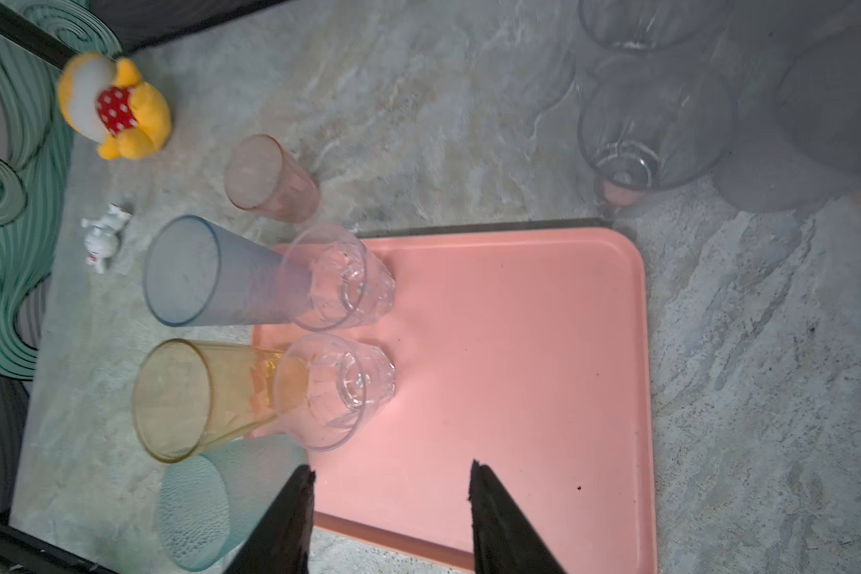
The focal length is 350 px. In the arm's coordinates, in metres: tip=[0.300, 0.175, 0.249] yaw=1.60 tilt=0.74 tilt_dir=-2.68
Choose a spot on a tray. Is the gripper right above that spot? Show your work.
Tray: at (512, 332)
Going straight down, the gripper lands at: (482, 393)
Error right in the picture ≈ 0.029 m
Error up in the picture ≈ 0.049 m
Picture right, in the arm's axes = (cos(yaw), sin(yaw)) = (cos(1.60), sin(1.60)) = (-0.029, 1.000)
Picture up, in the arm's axes = (-sin(yaw), cos(yaw)) = (-1.000, -0.029)
Move = error right × picture right + error up × picture up = 0.029 × (-0.029, 1.000) + 0.049 × (-1.000, -0.029) = (-0.050, 0.028) m
Target = tip + move = (0.300, 0.175) + (-0.050, 0.028) = (0.250, 0.203) m
Distance to move = √((-0.050)² + 0.028²) = 0.057 m
Lined up (within 0.02 m)? 0.057 ≥ 0.02, so no
